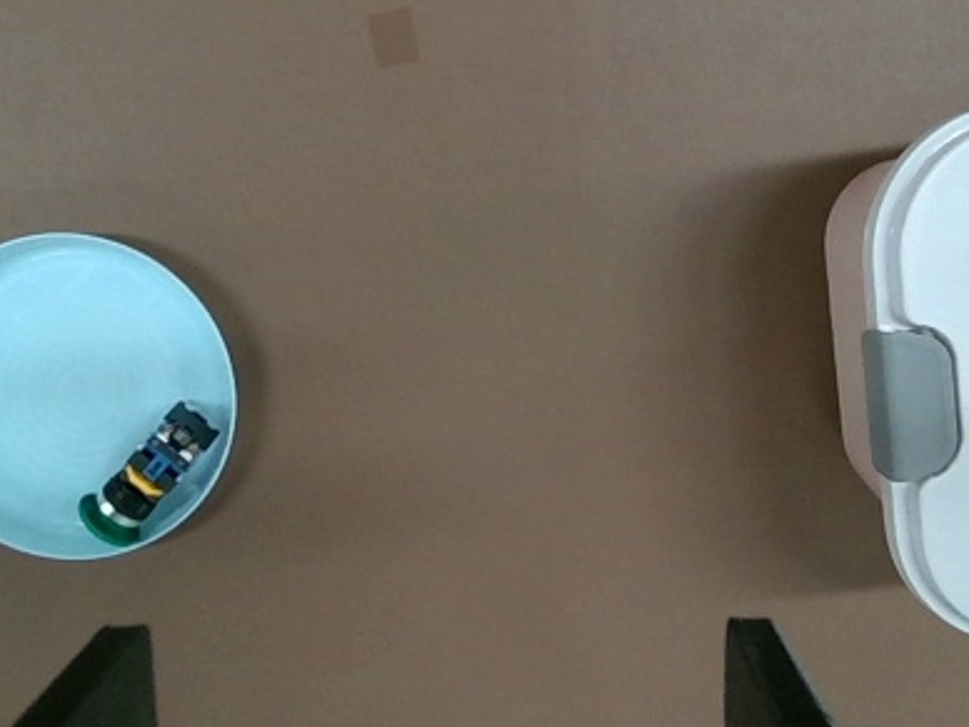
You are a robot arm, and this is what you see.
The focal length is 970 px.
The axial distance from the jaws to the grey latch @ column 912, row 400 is 9 inches.
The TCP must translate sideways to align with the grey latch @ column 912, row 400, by 7 inches to the right.
